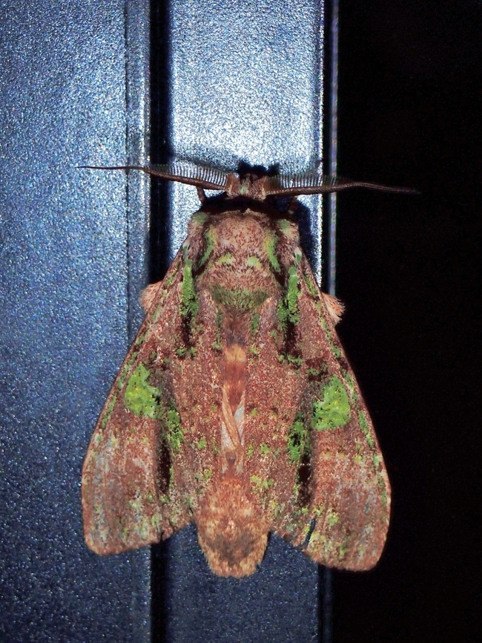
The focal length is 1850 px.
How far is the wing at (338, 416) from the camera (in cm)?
15.0
